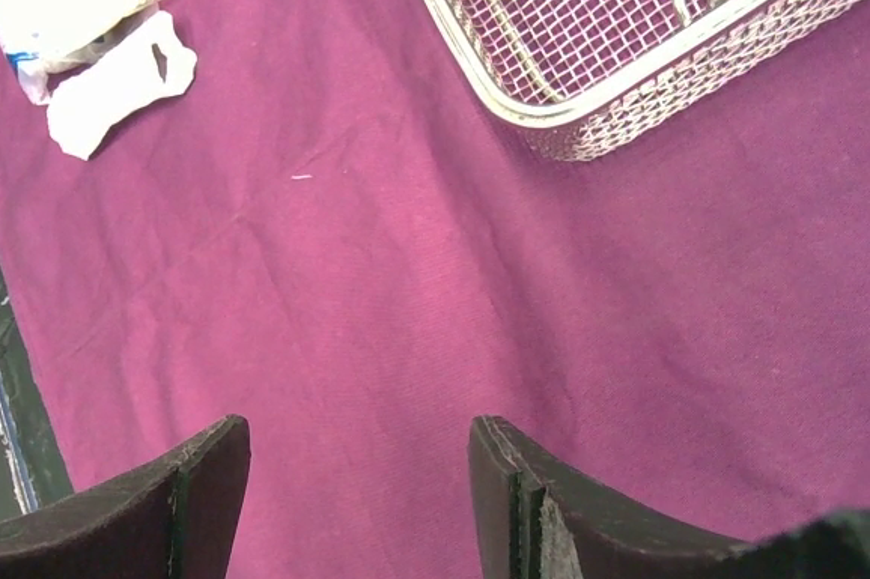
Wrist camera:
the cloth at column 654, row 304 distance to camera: 22.2 centimetres
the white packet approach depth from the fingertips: 27.4 centimetres
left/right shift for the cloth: 10.9 centimetres right
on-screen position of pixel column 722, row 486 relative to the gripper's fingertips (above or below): below
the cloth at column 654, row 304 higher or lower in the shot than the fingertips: higher
